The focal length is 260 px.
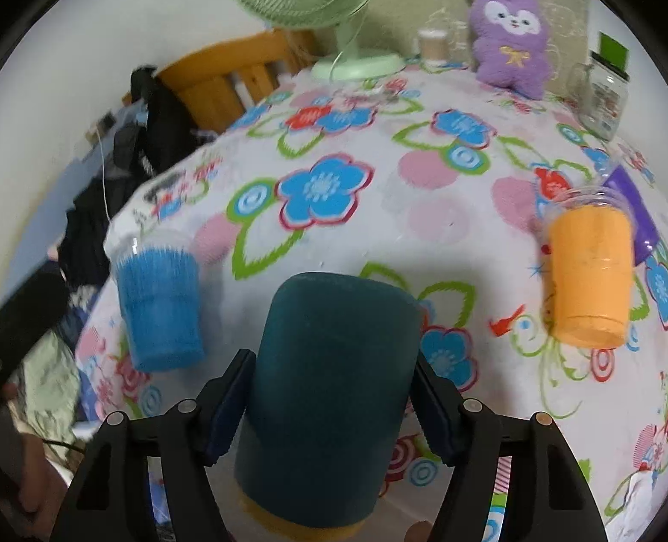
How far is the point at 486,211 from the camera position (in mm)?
175

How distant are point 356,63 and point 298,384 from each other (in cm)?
47.0

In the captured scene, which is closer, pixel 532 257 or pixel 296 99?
pixel 532 257

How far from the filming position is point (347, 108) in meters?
0.291

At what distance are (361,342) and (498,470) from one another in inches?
4.77

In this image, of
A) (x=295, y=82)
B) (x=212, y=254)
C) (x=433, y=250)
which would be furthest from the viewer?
(x=295, y=82)

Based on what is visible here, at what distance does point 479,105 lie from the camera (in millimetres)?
256

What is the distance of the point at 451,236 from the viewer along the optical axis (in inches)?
6.72

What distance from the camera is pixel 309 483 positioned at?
67mm

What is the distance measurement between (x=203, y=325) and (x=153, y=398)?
78mm

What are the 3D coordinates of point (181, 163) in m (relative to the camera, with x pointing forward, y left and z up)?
(0.552, 0.386, 0.282)

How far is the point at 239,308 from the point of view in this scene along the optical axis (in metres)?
0.177

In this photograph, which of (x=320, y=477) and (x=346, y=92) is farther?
(x=346, y=92)

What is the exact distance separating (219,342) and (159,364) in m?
0.047

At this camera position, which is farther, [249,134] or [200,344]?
[249,134]

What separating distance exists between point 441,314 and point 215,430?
0.133 m

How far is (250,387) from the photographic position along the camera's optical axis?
93mm

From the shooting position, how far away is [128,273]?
5.14 inches

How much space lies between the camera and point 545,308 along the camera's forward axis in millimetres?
130

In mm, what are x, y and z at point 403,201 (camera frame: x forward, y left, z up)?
(194, -53, 54)

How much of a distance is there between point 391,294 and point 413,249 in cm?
9.2

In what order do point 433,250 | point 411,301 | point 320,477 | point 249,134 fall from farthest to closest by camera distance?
point 249,134
point 433,250
point 411,301
point 320,477

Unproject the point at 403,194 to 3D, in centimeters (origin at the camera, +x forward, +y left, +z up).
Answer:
(19.8, -5.5, 6.1)
